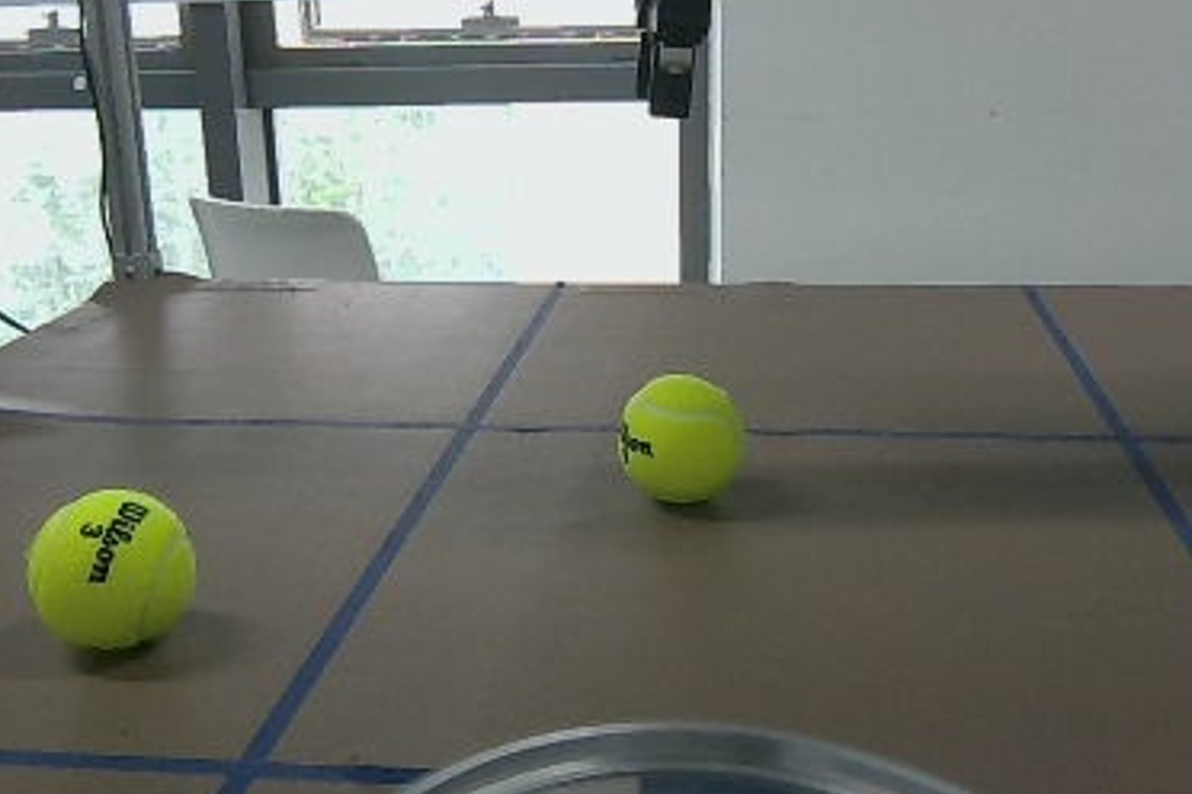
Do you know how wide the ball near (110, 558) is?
3 inches

